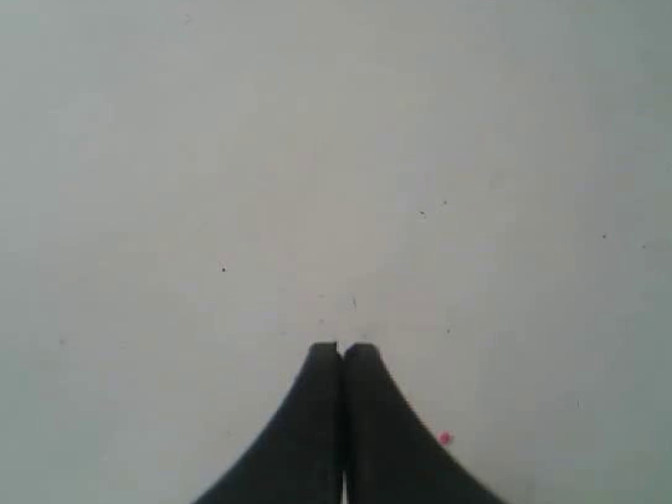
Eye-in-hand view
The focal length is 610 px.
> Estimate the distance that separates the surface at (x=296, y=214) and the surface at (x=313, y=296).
Estimated: 0.054 m.
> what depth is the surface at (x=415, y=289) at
The camera is 0.280 m from the surface at (x=415, y=289).
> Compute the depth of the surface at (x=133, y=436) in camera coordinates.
Around 0.237 m.
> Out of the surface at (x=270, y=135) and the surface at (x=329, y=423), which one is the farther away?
I'd go with the surface at (x=270, y=135).
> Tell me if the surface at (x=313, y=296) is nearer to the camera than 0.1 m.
No.
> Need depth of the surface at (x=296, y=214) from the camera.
Estimated at 0.314 m.
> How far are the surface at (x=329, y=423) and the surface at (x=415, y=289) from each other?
Best guess: 0.197 m.
